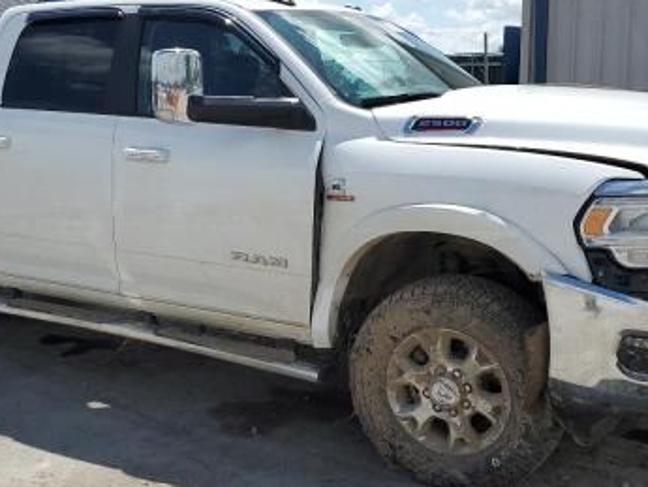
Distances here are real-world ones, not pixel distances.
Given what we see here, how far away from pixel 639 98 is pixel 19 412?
3.31 metres

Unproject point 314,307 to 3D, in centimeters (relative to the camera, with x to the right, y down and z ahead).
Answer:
(-4, 27, 419)

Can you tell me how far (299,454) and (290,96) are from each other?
5.22ft

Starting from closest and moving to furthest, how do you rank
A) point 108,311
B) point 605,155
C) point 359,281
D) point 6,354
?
point 605,155 < point 359,281 < point 108,311 < point 6,354

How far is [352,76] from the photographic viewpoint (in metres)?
4.33

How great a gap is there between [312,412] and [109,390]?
1.14 m

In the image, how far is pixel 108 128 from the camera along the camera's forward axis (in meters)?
4.74

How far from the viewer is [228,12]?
4.52 metres

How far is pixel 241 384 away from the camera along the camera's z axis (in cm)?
544

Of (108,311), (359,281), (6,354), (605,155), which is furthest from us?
(6,354)

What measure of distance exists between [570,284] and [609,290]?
134mm

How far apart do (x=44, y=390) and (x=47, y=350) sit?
2.45ft

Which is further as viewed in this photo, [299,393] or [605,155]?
[299,393]

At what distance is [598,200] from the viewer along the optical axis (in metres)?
3.50

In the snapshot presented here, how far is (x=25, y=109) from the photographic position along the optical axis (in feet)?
16.7

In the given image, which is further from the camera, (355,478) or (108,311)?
(108,311)

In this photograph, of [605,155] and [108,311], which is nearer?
[605,155]

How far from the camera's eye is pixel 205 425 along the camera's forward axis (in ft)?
15.8

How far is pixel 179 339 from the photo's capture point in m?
4.63

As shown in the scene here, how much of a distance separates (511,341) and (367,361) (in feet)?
2.09

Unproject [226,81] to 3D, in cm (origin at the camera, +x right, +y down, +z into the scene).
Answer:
(-45, -74, 451)

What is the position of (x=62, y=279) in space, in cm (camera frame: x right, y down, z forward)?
(-134, 18, 505)

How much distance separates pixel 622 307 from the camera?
347cm
